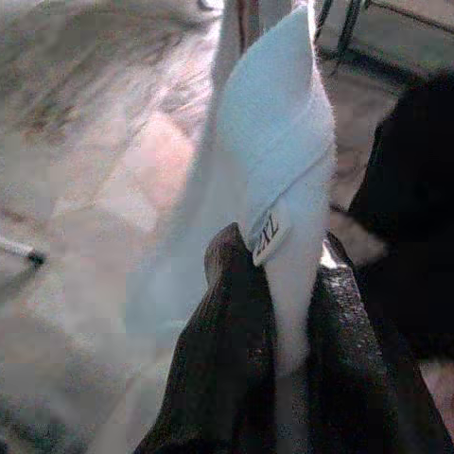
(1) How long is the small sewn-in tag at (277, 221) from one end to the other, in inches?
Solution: 0.4 inches
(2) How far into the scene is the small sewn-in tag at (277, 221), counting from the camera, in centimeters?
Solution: 6.3 centimeters
